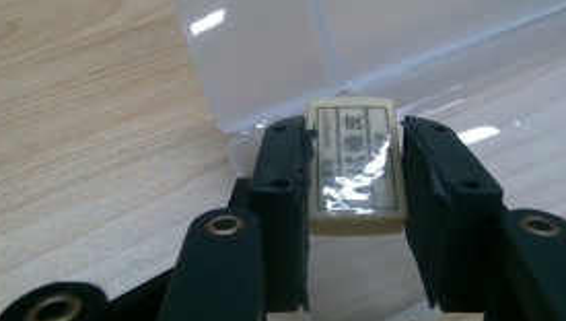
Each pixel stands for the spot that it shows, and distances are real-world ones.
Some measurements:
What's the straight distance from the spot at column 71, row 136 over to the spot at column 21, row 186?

roughly 2.2 cm

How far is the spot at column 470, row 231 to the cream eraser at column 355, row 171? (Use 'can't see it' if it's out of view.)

roughly 3.2 cm

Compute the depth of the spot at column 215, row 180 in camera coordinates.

roughly 15.4 cm

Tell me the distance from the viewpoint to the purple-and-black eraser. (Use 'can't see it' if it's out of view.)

can't see it

